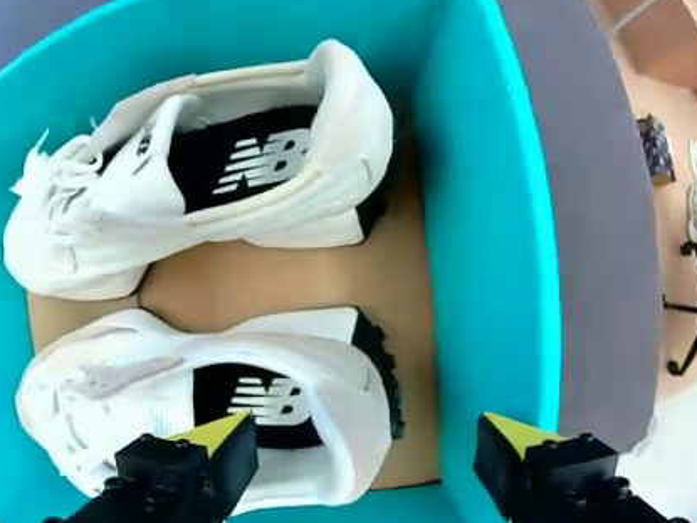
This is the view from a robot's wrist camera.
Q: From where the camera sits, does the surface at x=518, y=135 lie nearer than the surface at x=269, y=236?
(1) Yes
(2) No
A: 1
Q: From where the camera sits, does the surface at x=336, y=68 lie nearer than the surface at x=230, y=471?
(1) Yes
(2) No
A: 2
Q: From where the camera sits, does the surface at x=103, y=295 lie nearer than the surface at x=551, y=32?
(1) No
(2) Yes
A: 2
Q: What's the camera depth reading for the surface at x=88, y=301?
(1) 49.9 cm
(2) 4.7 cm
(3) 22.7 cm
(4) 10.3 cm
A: 3
